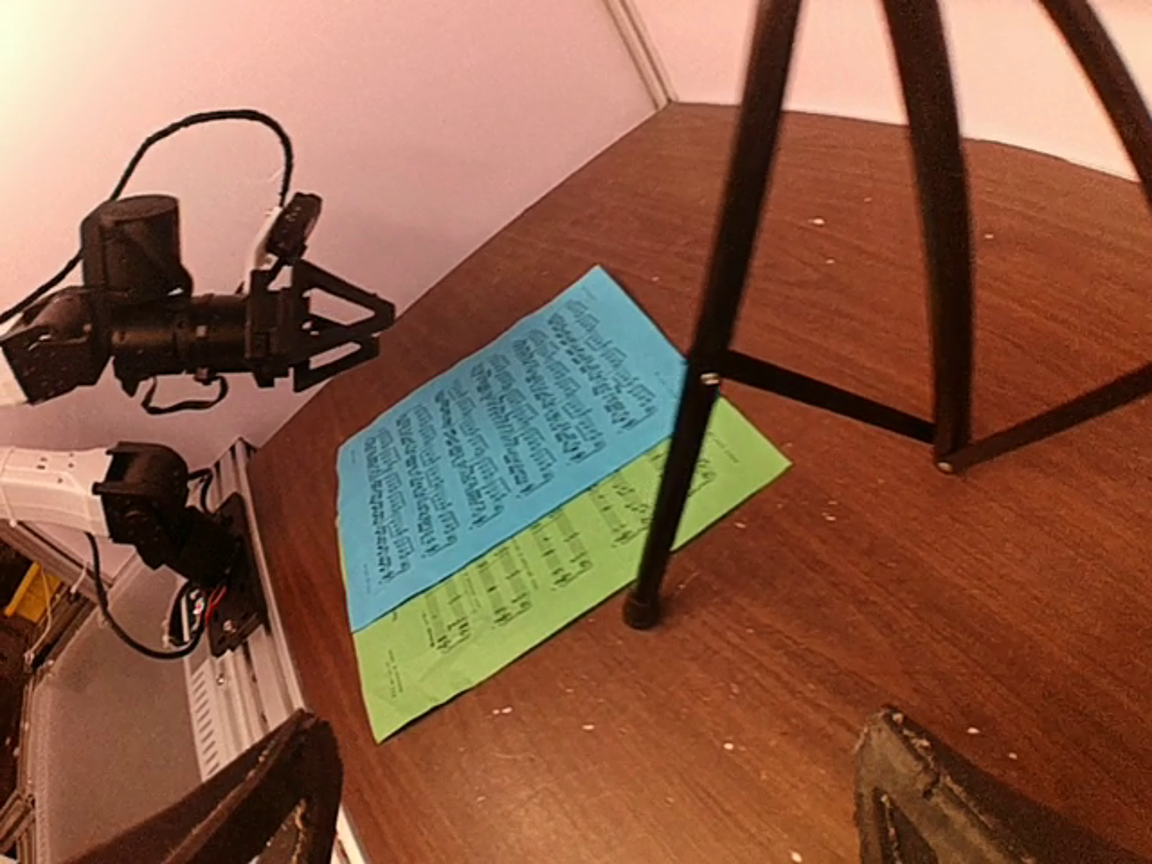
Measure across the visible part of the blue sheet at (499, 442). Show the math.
Real span ≈ 29.2 cm
Opposite edges: (343, 550), (659, 333)
Span in pixels = √((659 - 343)² + (550 - 333)²) = 383 px
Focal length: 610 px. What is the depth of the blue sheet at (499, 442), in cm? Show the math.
Distance from the camera = focal length · real span / span in pixels = 610 · 29.2 / 383 = 46.5 cm
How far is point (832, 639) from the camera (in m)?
0.254
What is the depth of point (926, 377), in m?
0.316
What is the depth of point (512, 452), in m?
0.430
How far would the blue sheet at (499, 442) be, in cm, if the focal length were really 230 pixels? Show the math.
Distance from the camera = focal length · real span / span in pixels = 230 · 29.2 / 383 = 17.5 cm
